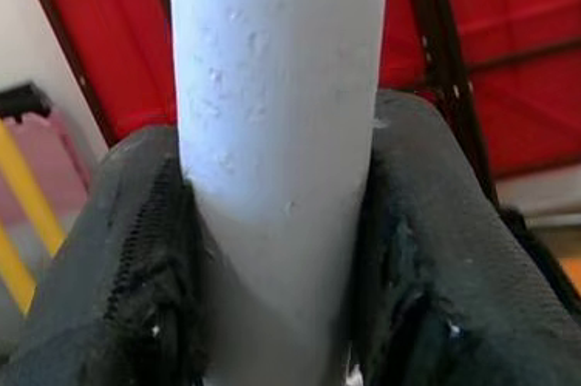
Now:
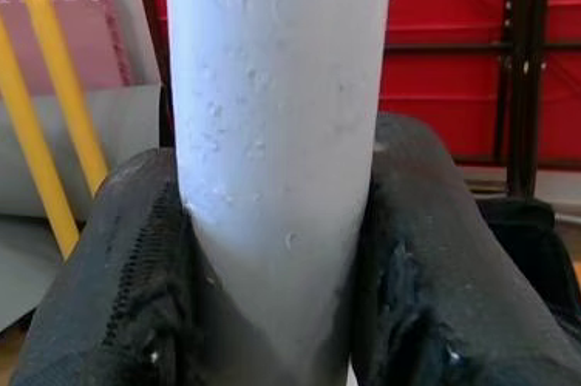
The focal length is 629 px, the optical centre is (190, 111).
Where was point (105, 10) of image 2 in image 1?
[58, 130]
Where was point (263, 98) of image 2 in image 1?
moved
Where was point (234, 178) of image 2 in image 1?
moved
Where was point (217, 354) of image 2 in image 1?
on the gripper
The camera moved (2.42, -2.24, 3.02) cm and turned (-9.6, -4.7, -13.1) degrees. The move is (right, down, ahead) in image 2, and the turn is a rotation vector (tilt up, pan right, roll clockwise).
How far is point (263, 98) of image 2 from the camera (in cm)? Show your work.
Match in image 1: it moved, so can't triangulate
Depth ≈ 6.1 cm
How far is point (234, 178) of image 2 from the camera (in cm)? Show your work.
Match in image 1: it moved, so can't triangulate
Depth ≈ 6.5 cm
